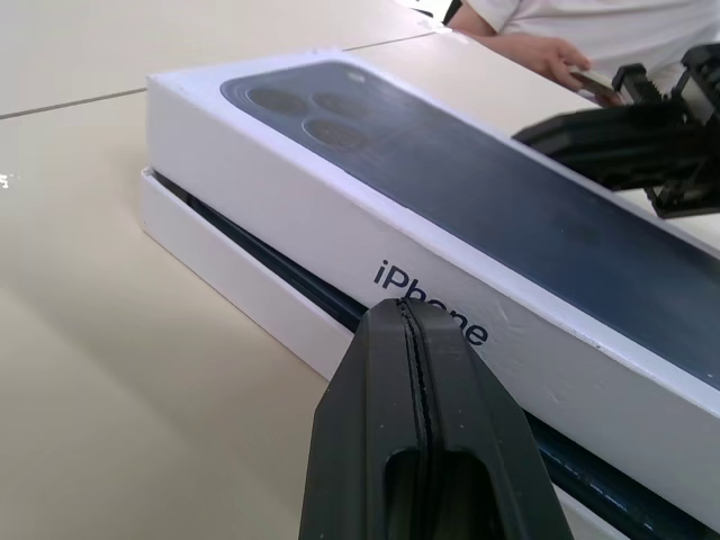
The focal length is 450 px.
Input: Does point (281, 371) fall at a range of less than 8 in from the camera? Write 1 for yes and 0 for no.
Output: 1
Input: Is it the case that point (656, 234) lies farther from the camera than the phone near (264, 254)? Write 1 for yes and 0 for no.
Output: 1
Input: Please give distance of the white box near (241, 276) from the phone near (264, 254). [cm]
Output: It comes to 1.2 cm.
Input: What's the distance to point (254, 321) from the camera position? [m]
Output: 0.129 m or so.
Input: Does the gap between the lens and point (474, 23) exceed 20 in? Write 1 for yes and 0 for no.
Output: 1
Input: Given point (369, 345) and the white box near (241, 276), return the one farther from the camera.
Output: The white box near (241, 276) is the farther one.
